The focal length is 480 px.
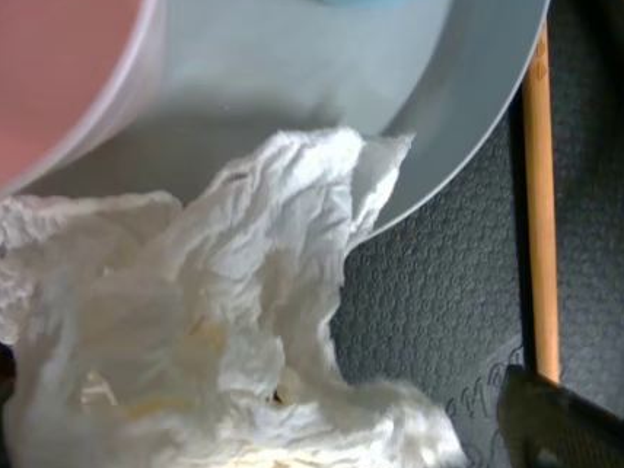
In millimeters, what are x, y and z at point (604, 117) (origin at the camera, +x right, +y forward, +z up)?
(101, 170, 41)

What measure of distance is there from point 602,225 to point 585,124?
37 mm

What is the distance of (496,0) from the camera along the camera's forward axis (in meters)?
0.14

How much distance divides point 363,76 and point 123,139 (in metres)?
0.08

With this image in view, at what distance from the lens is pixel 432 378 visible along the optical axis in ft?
0.56

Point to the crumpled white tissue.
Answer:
[204,325]

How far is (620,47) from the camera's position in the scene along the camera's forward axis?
0.548ft

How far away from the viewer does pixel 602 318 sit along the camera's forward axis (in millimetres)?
183

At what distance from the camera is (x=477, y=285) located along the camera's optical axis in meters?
0.17

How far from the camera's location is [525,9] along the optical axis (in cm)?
14.1

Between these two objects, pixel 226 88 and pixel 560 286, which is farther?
pixel 560 286

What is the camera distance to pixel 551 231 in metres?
0.17

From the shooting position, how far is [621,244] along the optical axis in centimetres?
17.9

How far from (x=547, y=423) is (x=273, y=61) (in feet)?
0.38

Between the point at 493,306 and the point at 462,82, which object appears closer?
the point at 462,82

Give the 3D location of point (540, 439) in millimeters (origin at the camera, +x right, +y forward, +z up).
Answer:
(39, 84, -35)

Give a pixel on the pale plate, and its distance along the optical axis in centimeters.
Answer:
(395, 94), 15.0 centimeters

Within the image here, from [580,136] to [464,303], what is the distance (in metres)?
0.07
